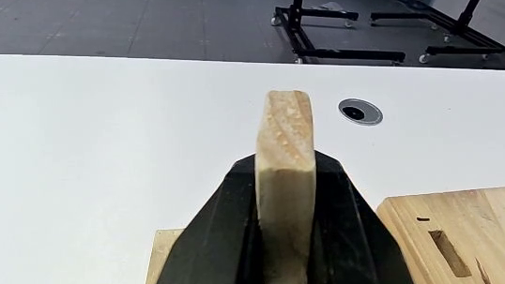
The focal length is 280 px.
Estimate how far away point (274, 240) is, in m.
0.066
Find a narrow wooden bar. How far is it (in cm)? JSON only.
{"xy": [285, 133], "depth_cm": 7.0}
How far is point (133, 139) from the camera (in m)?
0.284
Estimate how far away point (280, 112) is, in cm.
7.7
